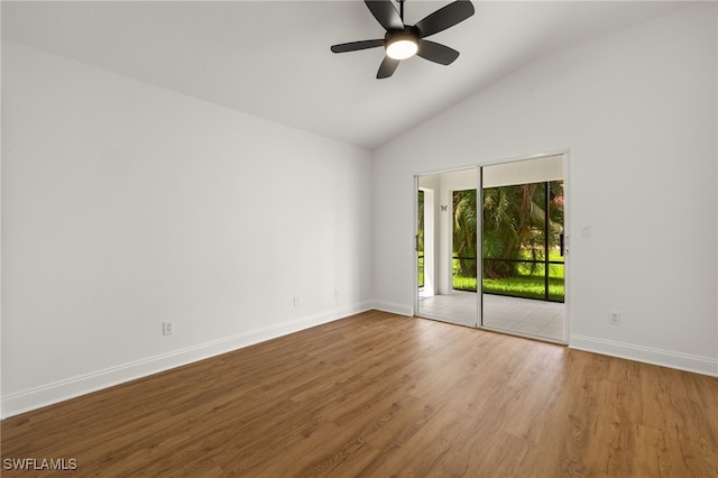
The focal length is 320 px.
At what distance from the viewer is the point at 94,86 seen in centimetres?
261

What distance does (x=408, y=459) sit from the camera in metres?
1.78

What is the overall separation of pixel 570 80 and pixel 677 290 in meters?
2.43

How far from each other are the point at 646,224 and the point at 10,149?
546cm

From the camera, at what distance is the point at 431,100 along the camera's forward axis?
13.8 ft

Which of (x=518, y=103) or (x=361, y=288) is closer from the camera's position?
(x=518, y=103)

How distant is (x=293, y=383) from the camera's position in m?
2.73

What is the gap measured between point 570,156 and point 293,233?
11.2 ft

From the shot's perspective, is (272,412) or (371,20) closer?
(272,412)

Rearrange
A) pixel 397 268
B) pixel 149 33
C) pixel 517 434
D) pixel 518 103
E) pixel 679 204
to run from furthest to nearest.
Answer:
1. pixel 397 268
2. pixel 518 103
3. pixel 679 204
4. pixel 149 33
5. pixel 517 434

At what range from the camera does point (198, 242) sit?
326cm

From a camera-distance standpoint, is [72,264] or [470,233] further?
[470,233]

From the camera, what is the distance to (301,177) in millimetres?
4273

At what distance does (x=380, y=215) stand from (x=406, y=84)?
2142 mm

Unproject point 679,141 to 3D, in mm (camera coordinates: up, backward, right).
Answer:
(921, -2992, 3038)

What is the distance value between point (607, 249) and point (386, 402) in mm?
2839

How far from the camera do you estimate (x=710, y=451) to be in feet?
6.04

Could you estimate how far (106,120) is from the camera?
8.76 feet

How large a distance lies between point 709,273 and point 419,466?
323 cm

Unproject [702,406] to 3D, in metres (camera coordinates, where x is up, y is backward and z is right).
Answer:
(-1.23, -2.32, 2.53)

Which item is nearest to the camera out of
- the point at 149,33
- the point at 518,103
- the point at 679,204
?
the point at 149,33

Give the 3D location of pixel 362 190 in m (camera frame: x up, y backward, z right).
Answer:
(0.81, -5.23, 0.07)

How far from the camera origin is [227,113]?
11.4 ft
